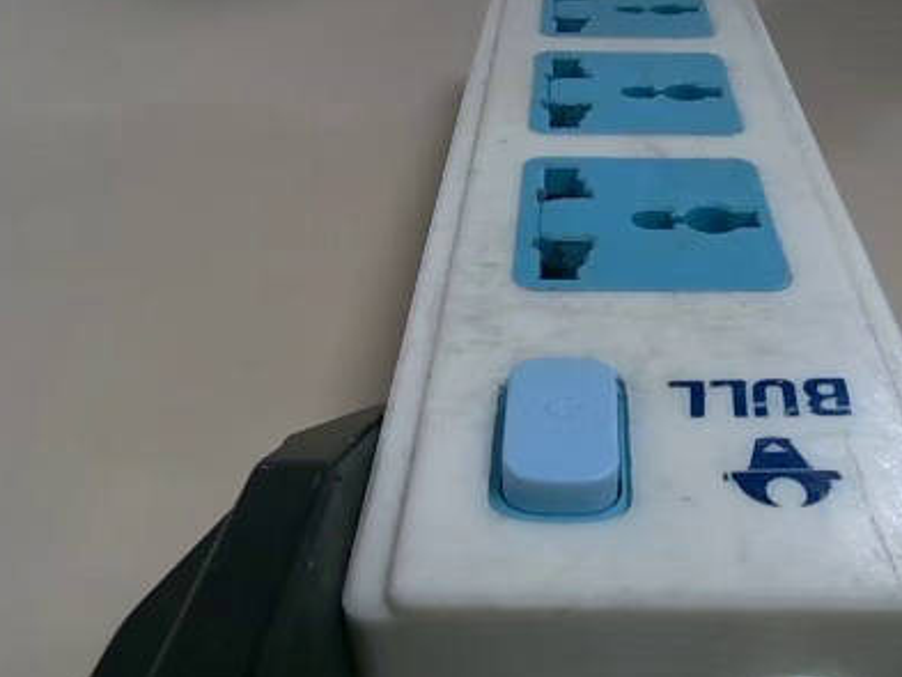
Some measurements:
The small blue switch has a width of 11 millimetres.
